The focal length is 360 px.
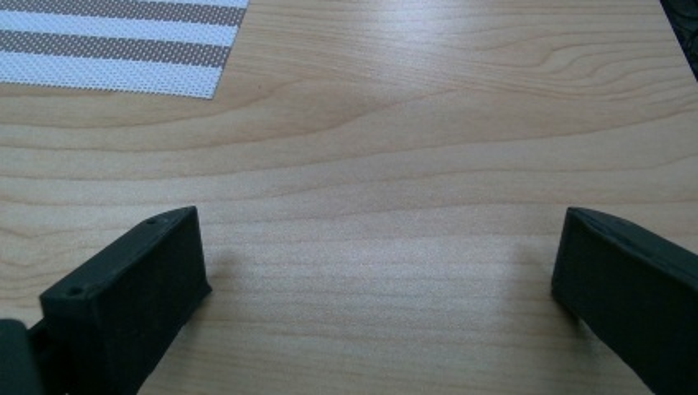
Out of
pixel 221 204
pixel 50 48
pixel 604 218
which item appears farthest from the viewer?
pixel 50 48

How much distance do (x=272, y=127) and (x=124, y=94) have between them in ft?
0.185

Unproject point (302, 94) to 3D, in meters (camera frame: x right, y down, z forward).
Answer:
(-0.016, -0.036, 0.126)

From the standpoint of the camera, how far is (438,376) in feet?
0.284

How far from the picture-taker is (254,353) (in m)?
0.089

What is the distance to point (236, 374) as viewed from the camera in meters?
0.087

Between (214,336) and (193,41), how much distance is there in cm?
11.0

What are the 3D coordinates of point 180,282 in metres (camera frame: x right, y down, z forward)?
(-0.035, 0.018, 0.074)

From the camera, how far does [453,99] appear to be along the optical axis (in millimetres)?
126

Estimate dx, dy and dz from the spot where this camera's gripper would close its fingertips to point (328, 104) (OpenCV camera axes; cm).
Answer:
(-1.6, -3.9, 1.2)

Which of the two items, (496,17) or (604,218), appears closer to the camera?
(604,218)

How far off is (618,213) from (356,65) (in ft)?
0.323

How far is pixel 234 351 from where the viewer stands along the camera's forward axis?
0.293 ft

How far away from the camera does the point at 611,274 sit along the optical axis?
0.222 feet

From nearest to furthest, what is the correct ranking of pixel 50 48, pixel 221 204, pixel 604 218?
pixel 604 218 → pixel 221 204 → pixel 50 48

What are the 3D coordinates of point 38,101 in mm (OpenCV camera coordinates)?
(-109, -34, 125)

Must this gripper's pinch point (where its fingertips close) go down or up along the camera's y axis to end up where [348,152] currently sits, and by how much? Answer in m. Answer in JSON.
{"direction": "up", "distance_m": 0.021}

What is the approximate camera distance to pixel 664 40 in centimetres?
13.9

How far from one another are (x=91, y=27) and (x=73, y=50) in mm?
13

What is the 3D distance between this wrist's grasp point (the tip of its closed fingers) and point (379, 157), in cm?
2.0

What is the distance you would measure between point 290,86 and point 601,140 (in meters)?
0.107

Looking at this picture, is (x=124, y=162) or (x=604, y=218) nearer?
(x=604, y=218)

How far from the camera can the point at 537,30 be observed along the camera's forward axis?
0.464 ft

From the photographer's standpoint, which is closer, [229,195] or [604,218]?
[604,218]

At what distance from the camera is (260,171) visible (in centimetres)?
11.3

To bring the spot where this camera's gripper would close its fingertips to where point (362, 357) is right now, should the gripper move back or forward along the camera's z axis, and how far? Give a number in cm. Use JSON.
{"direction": "back", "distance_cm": 2.4}

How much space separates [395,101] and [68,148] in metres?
0.110
